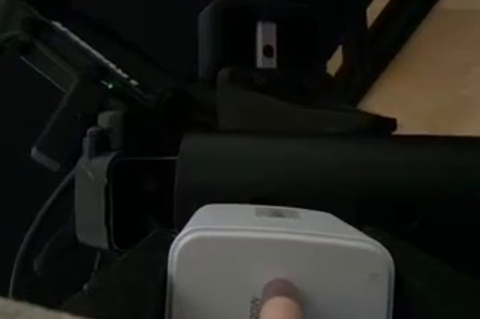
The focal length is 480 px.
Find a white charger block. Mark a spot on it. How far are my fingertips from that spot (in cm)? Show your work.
Where the fingertips would meet: at (262, 248), depth ≈ 11.0 cm
White charger block: at (245, 244), depth ≈ 8.2 cm
Forward = object depth - fingertip depth = 8.2 - 11.0 = -2.8 cm
Right of the fingertips ≈ -0.5 cm
Down from the fingertips ≈ -0.6 cm
Straight-line distance = sqrt(forward^2 + right^2 + down^2) = sqrt((-2.8)^2 + (-0.5)^2 + (-0.6)^2) = 2.9 cm
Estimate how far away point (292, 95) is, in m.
0.154
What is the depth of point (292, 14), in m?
0.218
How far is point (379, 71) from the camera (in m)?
0.504
